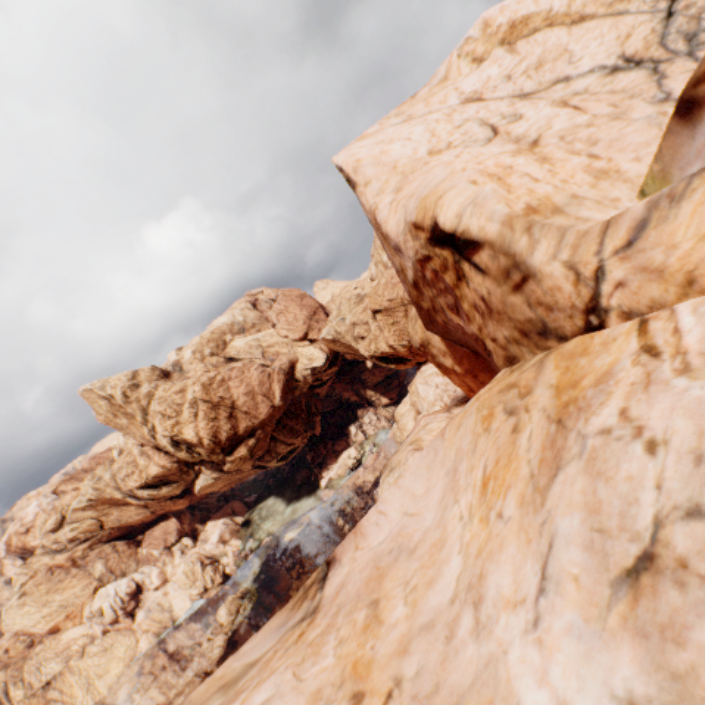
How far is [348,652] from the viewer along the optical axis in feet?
22.8

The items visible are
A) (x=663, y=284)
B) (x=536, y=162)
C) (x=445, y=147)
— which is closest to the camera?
(x=663, y=284)

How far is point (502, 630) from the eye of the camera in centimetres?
522

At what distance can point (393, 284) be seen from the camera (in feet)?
235

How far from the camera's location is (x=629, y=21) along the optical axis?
1440 cm

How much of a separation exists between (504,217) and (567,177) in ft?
8.68

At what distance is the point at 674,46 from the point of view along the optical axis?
13306 millimetres

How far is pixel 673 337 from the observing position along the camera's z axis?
5.68 meters

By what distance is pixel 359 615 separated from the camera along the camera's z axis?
24.4 feet

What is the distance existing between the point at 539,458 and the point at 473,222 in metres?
5.05

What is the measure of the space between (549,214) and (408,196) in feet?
14.2

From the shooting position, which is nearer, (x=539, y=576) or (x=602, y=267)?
(x=539, y=576)

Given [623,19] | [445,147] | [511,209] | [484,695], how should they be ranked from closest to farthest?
[484,695], [511,209], [445,147], [623,19]

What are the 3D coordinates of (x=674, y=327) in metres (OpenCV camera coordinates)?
(4.25, -0.33, 5.82)

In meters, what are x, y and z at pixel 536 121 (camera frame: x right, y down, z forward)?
(5.24, -6.46, 13.14)

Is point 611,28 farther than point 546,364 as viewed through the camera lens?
Yes

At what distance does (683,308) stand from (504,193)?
450 centimetres

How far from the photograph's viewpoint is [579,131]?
11970mm

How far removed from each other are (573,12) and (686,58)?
14.2 ft

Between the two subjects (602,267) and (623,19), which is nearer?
(602,267)

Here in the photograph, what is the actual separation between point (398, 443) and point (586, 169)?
226ft

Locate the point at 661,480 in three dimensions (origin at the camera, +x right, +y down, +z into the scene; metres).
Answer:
(3.16, 1.31, 4.44)

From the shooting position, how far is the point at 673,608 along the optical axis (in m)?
3.69
